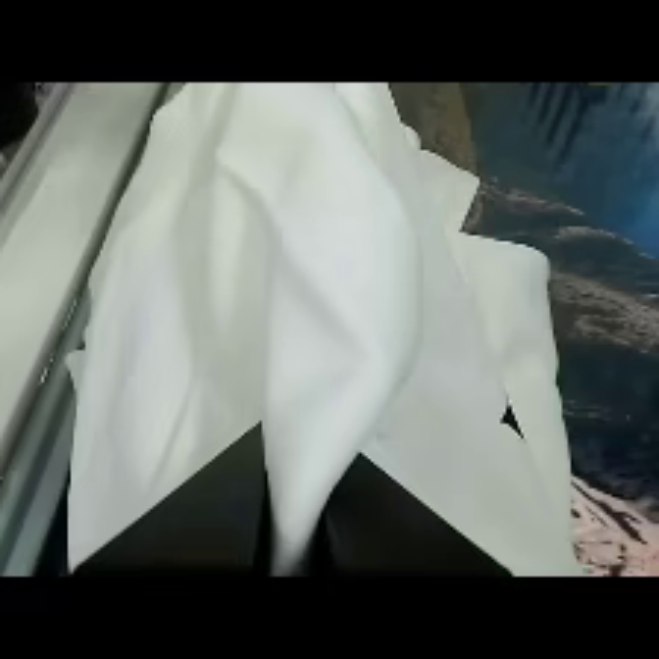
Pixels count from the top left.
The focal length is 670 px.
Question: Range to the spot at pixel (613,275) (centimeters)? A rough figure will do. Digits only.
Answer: 51

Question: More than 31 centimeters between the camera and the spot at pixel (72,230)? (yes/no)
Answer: Yes.

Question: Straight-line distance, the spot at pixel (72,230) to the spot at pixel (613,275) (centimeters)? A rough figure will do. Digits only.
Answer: 42

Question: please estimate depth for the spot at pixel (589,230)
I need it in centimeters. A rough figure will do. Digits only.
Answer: 54

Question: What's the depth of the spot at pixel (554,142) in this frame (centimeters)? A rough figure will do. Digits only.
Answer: 61

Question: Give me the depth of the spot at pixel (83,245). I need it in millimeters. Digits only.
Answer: 517

